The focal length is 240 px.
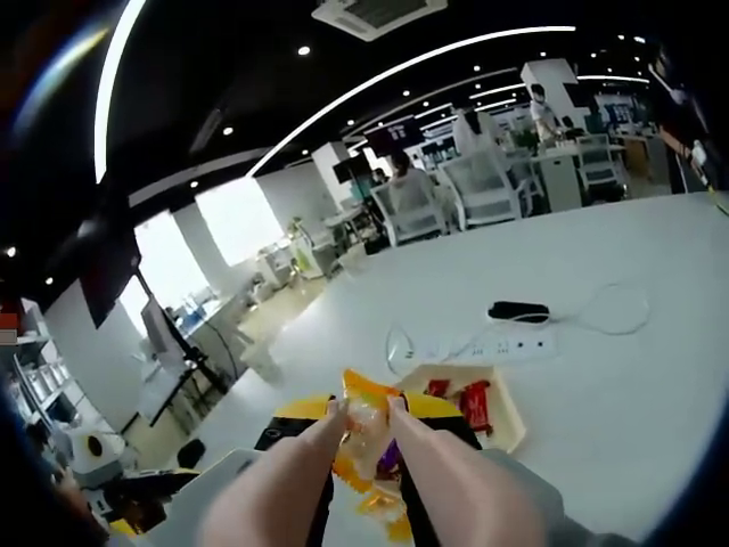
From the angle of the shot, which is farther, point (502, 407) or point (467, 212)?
point (467, 212)

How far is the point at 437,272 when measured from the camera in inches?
26.09

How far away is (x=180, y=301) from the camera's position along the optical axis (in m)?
3.443

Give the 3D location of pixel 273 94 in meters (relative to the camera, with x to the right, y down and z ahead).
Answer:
(-1.431, -2.830, 2.586)

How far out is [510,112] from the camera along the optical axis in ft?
12.785

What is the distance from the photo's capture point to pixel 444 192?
7.176 feet

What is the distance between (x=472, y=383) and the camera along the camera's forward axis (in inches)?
11.43

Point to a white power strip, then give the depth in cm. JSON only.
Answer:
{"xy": [501, 342], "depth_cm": 34.3}

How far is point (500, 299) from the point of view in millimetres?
436

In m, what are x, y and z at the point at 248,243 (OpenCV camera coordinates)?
(-2.609, -0.847, 4.726)

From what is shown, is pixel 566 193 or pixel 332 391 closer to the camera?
pixel 332 391

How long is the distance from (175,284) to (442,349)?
4.773 metres

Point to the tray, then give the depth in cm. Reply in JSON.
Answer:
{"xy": [515, 424], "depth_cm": 19.8}

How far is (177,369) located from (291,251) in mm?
3869

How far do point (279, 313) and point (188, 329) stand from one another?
1.716 meters

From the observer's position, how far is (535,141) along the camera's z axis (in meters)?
1.900

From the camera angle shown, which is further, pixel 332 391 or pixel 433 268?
pixel 433 268

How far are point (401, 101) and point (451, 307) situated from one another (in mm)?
5738

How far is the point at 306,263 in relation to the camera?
4.013m
